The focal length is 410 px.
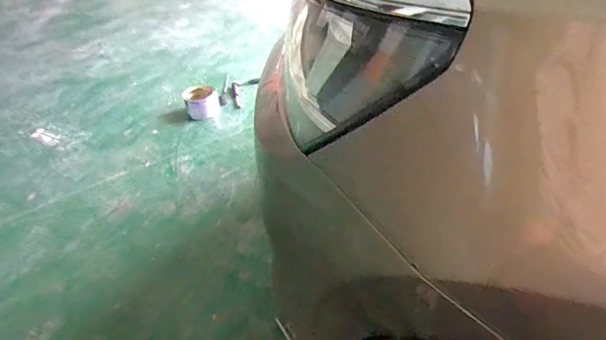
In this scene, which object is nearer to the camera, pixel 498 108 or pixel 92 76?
pixel 498 108

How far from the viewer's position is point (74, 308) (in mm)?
990

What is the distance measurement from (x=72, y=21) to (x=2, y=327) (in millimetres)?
1332

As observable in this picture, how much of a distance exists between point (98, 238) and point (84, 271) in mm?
130

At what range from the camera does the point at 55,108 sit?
160.7 cm

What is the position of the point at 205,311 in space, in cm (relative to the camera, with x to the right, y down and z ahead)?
(-24.1, 35.1, 100.4)

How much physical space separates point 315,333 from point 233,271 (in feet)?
1.012

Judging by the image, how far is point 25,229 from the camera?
45.40 inches

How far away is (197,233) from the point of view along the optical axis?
1202mm

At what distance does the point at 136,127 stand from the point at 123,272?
2.299 ft

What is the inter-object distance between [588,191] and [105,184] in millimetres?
1231

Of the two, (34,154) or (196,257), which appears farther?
(34,154)

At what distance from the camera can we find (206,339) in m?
0.948

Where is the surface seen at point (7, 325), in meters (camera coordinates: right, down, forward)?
(-0.732, 0.385, 1.005)

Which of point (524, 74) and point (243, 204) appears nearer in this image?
point (524, 74)

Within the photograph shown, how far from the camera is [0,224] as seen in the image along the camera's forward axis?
121.6 centimetres

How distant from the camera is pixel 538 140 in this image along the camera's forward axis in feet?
2.010

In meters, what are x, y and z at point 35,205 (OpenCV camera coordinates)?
(-0.854, 0.114, 1.292)

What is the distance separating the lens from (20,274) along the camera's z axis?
1.043m

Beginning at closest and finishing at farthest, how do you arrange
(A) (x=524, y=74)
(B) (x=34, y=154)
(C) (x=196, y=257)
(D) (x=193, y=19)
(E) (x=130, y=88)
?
(A) (x=524, y=74), (C) (x=196, y=257), (B) (x=34, y=154), (E) (x=130, y=88), (D) (x=193, y=19)

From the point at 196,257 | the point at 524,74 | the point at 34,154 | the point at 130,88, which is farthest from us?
the point at 130,88

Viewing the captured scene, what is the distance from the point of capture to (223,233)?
1.199 metres

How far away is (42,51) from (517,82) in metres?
1.814
